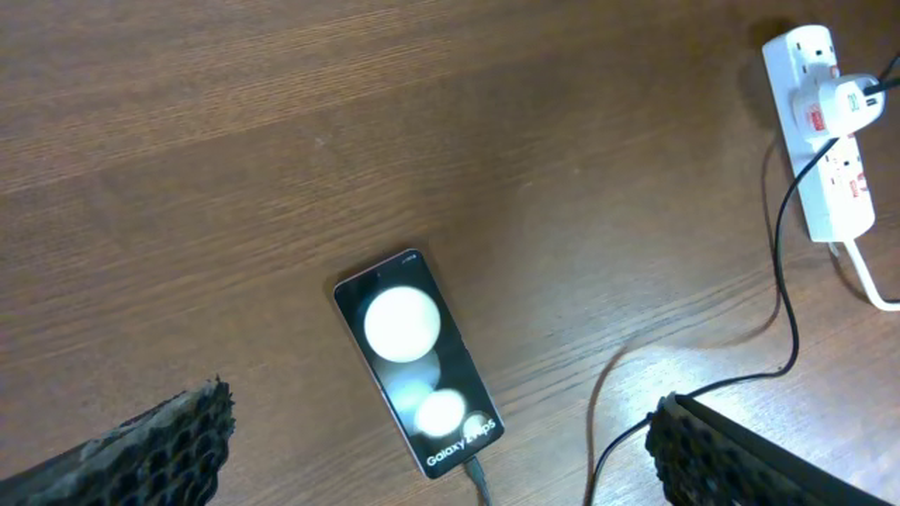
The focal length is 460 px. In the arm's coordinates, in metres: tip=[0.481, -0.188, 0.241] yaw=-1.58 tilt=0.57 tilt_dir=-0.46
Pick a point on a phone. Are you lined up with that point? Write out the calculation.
Phone: pixel (388, 300)
Where the gripper would land: (358, 317)
Gap right in the picture ≈ 0.022 m
Gap up in the picture ≈ 0.013 m
Picture right, in the arm's axes = (cos(yaw), sin(yaw)) = (cos(-1.58), sin(-1.58)) = (-0.009, -1.000)
Picture up, in the arm's axes = (-sin(yaw), cos(yaw)) = (1.000, -0.009)
Move = gap right · picture right + gap up · picture up = 0.022 · (-0.009, -1.000) + 0.013 · (1.000, -0.009) = (0.013, -0.022) m
Target = tip + move = (0.481, -0.188) + (0.013, -0.022) = (0.494, -0.210) m
Length of the move = √(0.013² + (-0.022)²) = 0.026 m
Lined up (within 0.02 m)? 0.026 ≥ 0.02, so no
